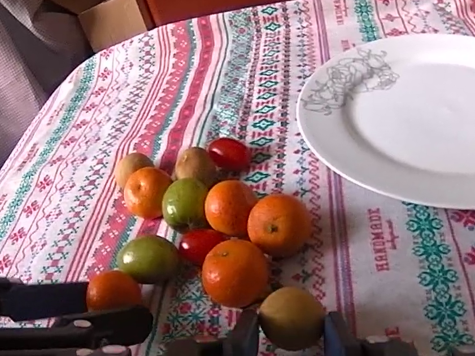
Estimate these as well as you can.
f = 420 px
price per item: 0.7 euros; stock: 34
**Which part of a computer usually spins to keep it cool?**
the fan

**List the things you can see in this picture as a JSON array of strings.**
["orange citrus fruits", "green fruits", "brown fruits", "red fruits", "white plate", "patterned tablecloth", "black gripper"]

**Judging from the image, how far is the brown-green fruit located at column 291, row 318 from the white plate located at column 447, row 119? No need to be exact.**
19 centimeters

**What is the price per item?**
0.7 euros

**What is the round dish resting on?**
a patterned cloth

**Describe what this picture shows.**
A black gripper reaches toward a group of small orange, green, brown and red fruits beside a white plate on a patterned cloth.

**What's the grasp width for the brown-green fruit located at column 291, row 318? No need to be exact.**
2 centimeters

